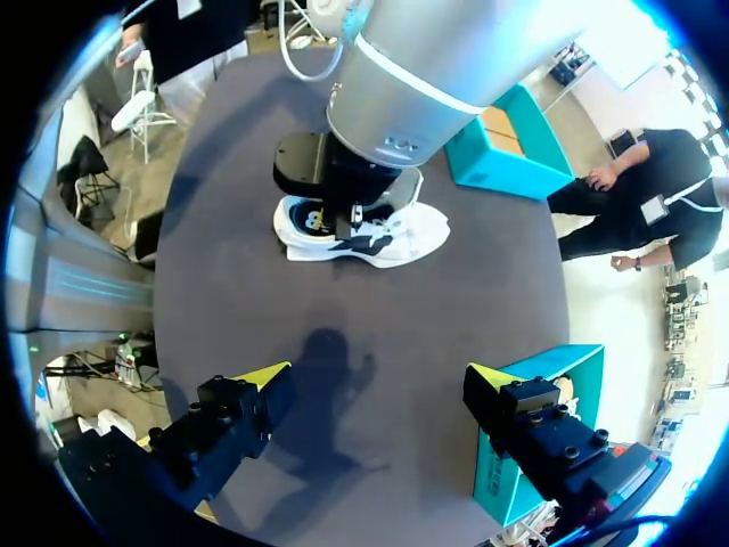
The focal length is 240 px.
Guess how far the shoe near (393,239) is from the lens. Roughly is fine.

37 centimetres

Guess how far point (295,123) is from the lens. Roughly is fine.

43 centimetres

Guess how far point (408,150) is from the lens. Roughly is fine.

15 centimetres

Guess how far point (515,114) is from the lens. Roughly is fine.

55 centimetres

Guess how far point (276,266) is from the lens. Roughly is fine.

38 centimetres

